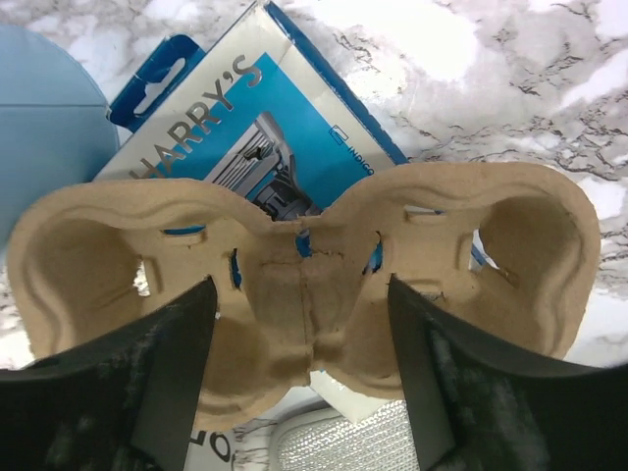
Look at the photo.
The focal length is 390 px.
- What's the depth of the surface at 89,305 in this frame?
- 155 millimeters.
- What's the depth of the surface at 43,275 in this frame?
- 140 millimeters.
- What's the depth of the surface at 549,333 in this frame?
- 152 millimeters.
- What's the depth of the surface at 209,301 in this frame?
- 138 millimeters.
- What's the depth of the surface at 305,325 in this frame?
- 148 millimeters.
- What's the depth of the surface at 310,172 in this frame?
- 175 millimeters.
